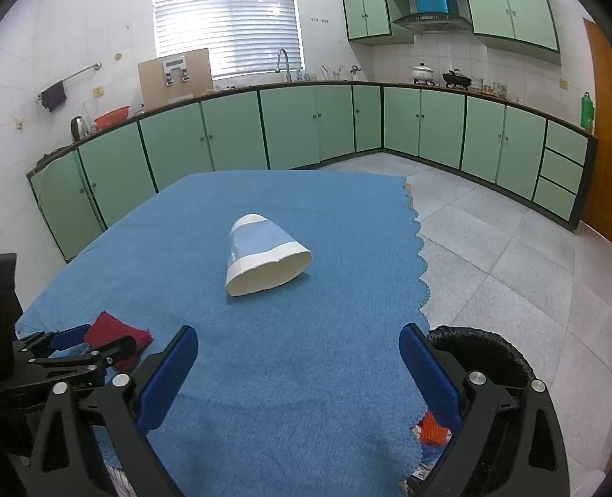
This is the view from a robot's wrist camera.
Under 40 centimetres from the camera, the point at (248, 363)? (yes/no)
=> yes
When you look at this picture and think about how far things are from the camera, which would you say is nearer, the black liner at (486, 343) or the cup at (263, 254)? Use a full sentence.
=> Between the black liner at (486, 343) and the cup at (263, 254), the one more in the foreground is the cup.
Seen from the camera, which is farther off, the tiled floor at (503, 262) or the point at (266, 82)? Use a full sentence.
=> Seen from the camera, of the tiled floor at (503, 262) and the point at (266, 82) the further one is the point at (266, 82).
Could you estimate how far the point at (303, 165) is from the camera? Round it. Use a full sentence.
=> From the look of it, the point at (303, 165) is 204 centimetres from the camera.
